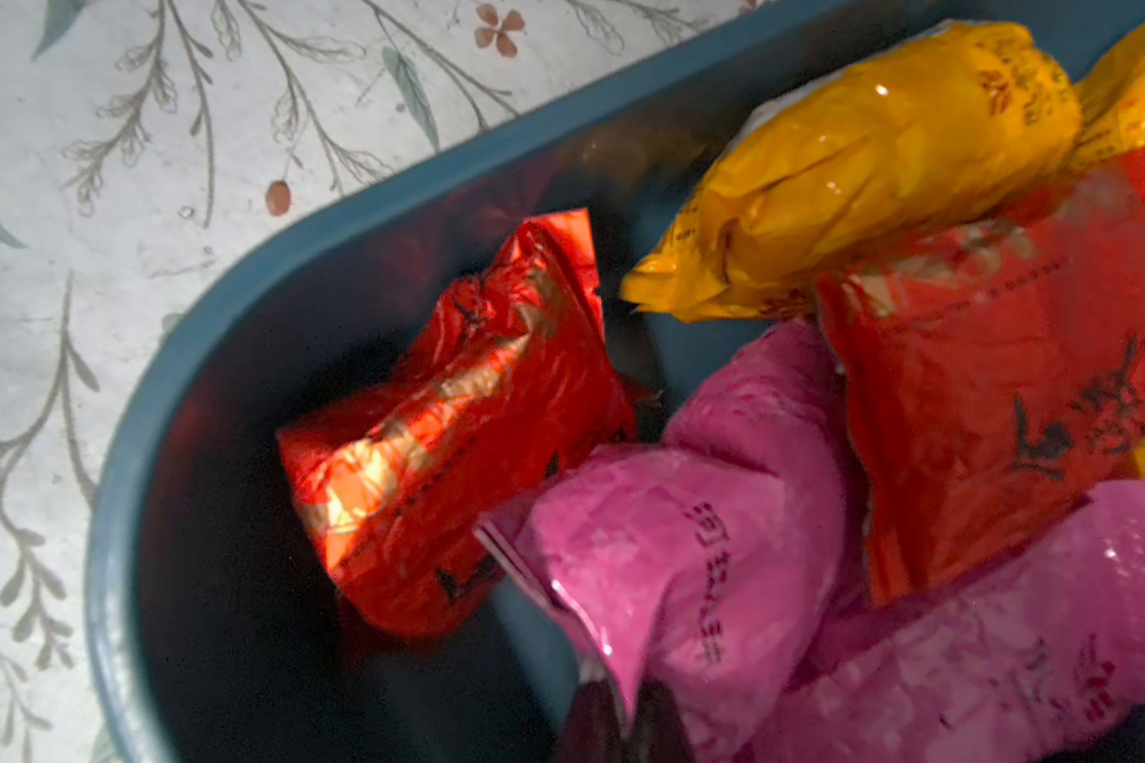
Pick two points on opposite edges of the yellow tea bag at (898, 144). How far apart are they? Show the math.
True size ≈ 9.7 cm
Opposite edges: (625, 298), (1052, 59)
Size in pixels = √((1052 - 625)² + (298 - 59)²) = 489 px
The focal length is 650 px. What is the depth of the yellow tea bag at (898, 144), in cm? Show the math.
Distance = focal length · true size / size in pixels = 650 · 9.7 / 489 = 12.9 cm
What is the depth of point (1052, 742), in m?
0.122
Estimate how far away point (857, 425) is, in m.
0.108
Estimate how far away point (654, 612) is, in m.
0.084
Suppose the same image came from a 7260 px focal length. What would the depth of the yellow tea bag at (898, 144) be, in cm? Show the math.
Distance = focal length · true size / size in pixels = 7260 · 9.7 / 489 = 144.0 cm
